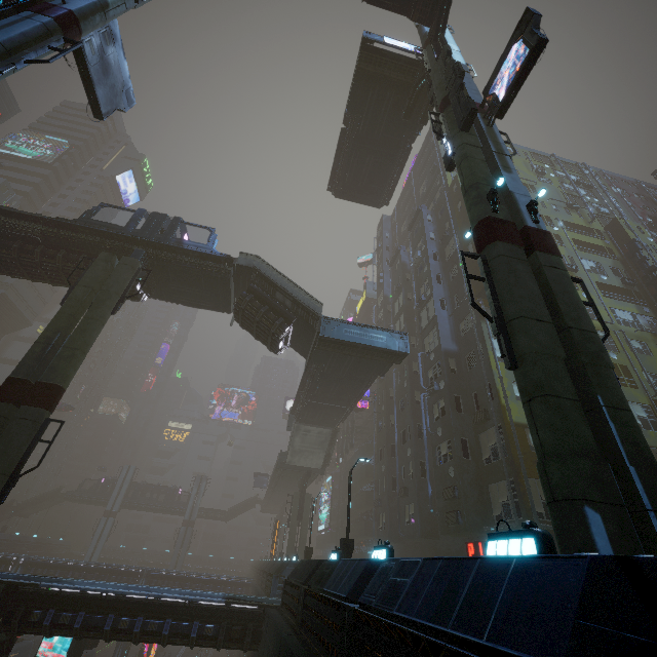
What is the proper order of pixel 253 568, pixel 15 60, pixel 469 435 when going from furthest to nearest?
pixel 253 568, pixel 469 435, pixel 15 60

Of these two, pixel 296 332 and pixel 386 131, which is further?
pixel 386 131

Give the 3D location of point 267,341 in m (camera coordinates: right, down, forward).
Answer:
(-4.21, 0.88, 22.62)

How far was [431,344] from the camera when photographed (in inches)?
1067

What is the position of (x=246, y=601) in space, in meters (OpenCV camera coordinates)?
(-4.39, 14.65, 17.66)

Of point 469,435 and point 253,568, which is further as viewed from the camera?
point 253,568

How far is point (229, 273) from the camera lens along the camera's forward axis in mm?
22297

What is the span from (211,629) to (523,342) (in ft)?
66.1

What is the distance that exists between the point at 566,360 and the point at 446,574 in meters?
5.21

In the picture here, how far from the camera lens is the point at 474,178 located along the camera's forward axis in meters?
10.5

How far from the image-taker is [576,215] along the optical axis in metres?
36.1

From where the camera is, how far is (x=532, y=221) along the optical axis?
31.8 ft

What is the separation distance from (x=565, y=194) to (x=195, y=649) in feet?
308

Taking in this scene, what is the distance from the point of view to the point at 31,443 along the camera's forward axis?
13000 mm

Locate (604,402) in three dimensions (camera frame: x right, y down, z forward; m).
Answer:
(5.30, 1.43, 6.31)

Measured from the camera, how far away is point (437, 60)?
17109mm

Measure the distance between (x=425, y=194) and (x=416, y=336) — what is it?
61.5ft

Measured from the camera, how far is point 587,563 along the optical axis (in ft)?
9.14

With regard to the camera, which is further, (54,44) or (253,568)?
(253,568)

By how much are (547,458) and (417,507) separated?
21232mm

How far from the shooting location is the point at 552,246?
9.04 m

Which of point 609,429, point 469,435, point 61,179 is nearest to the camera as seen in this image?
point 609,429

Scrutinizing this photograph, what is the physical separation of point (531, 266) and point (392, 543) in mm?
28225
